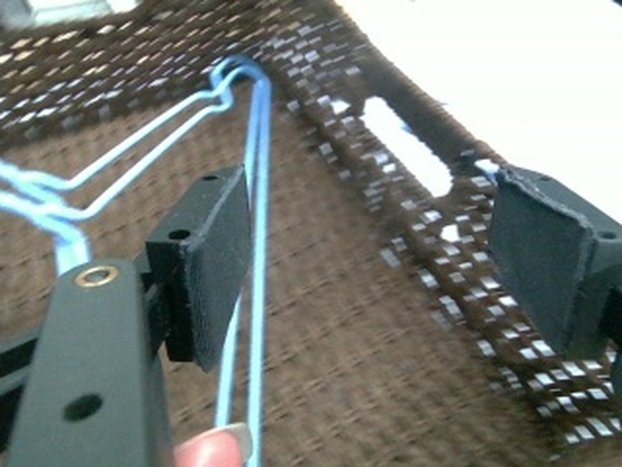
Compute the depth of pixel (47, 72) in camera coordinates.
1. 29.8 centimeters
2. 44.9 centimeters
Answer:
1.
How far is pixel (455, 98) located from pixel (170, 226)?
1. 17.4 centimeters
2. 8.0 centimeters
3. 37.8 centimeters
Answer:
3.
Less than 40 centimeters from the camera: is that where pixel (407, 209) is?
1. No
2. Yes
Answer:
2.
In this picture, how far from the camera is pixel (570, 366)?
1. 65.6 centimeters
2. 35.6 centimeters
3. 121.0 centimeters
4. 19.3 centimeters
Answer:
4.
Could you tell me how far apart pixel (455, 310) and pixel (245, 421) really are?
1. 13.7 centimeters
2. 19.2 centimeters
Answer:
1.
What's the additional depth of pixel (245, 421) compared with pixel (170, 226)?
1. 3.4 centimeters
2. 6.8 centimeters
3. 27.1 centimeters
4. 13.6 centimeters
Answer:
4.
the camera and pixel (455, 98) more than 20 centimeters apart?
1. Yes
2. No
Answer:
1.
